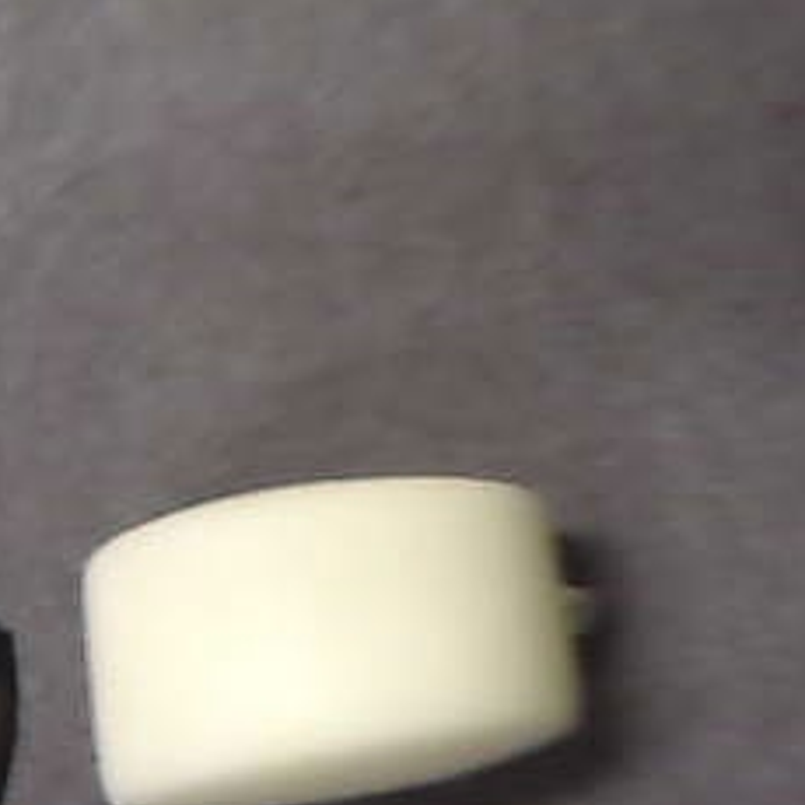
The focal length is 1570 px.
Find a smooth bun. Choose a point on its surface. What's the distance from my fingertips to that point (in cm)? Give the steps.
Where the fingertips would meet: pixel (468, 670), depth ≈ 12.3 cm
Smooth bun: pixel (330, 645), depth ≈ 19.0 cm
Ahead = object depth − fingertip depth = 19.0 − 12.3 = 6.7 cm
Right of the fingertips ≈ -1.6 cm
Down from the fingertips ≈ 1.3 cm
Straight-line distance = √(ahead² + right² + down²) = √(6.7² + (-1.6)² + 1.3²) = 7.0 cm
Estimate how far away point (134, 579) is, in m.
0.198
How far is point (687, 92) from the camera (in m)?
0.259
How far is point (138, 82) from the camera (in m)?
0.259
